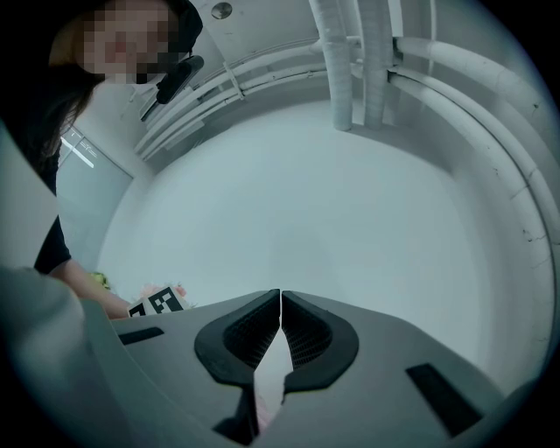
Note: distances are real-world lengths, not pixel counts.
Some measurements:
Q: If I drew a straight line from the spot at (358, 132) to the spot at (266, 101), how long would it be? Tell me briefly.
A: Roughly 134.9 centimeters.
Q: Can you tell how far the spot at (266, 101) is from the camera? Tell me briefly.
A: 130.5 centimeters from the camera.
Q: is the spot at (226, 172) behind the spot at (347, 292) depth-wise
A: yes
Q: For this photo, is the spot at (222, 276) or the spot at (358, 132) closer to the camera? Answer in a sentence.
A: The spot at (222, 276) is closest.
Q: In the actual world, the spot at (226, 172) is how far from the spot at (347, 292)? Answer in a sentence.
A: I get 90.0 centimeters.
